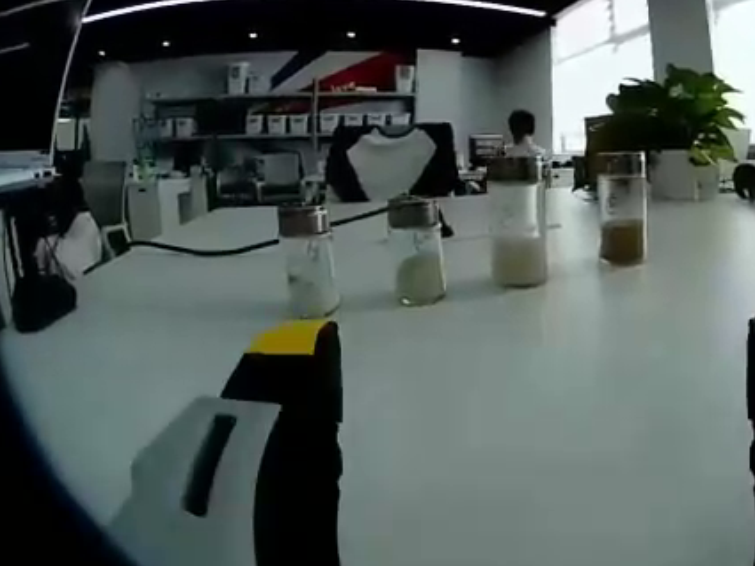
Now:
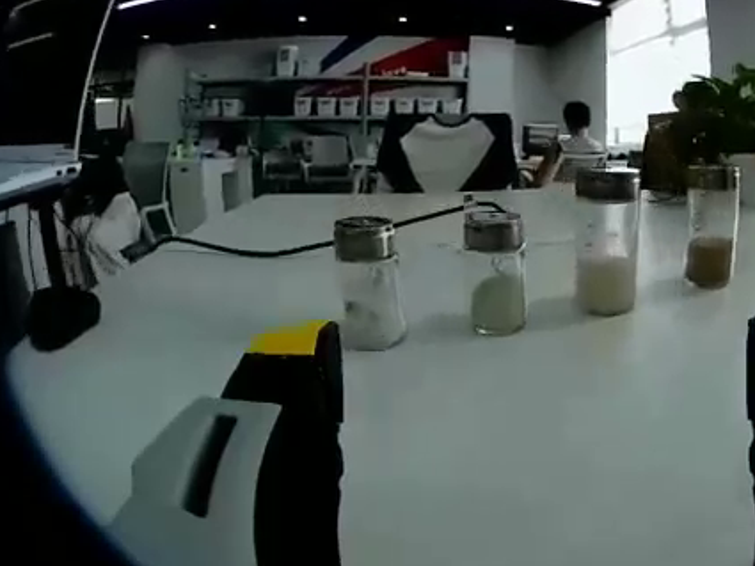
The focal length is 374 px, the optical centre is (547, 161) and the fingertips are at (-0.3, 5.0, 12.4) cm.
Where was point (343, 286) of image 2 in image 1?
[287, 264]
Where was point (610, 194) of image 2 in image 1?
[515, 176]
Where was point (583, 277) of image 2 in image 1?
[497, 254]
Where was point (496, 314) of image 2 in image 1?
[418, 287]
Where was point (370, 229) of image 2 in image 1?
[307, 207]
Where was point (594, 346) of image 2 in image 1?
[509, 317]
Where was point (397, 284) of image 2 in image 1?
[330, 258]
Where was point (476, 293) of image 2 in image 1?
[401, 269]
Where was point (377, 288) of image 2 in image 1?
[314, 263]
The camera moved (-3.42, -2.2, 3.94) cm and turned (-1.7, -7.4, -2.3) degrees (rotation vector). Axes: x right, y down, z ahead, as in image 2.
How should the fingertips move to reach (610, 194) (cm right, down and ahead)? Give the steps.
Match in image 1: (515, 176)
Lens distortion: small
With the camera's turn undone = (515, 176) rotated by (1.7, 7.4, 2.3) degrees = (563, 165)
Disparity in x = 563 - 610 = -47 px
Pixels from centre = 563 - 547 = 16 px
Depth = (focal length * move right - pixels from centre * move ahead) / disparity = (374 * (-3.42) - 16 * 3.94) / (-47) = (-1279.08 - 63.04) / (-47) = -1342.12 / (-47) = 28.6 cm
Right of the camera = (x - centre x) * depth / focal length = (610 - 547) * 28.6 / 374 = 4.8 cm
Down from the camera = (y - centre y) * depth / focal length = (194 - 161) * 28.6 / 374 = 2.5 cm
Offset = (right, down, depth) - fingertips = (4.8, 2.5, 28.6) - (-0.3, 5.0, 12.4) = (5.1, -2.5, 16.2) cm
Is that point where the fingertips would close? no
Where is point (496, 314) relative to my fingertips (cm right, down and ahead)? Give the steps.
Match in image 1: (418, 287)
Lens distortion: noticeable, but triangulation still works here
With the camera's turn undone = (418, 287) rotated by (1.7, 7.4, 2.3) degrees = (466, 266)
Disparity in y = 266 - 314 = -48 px
Pixels from centre = 266 - 161 = 105 px
Depth = (focal length * move down - pixels from centre * move ahead) / disparity = (374 * (-2.2) - 105 * 3.94) / (-48) = (-822.8 - 413.7) / (-48) = -1236.5 / (-48) = 25.8 cm
Right of the camera ~ -3.8 cm
Down from the camera ~ 11.3 cm
Offset = (right, down, depth) - fingertips = (-3.8, 11.3, 25.8) - (-0.3, 5.0, 12.4) = (-3.5, 6.3, 13.4) cm
Is that point where the fingertips would close? no
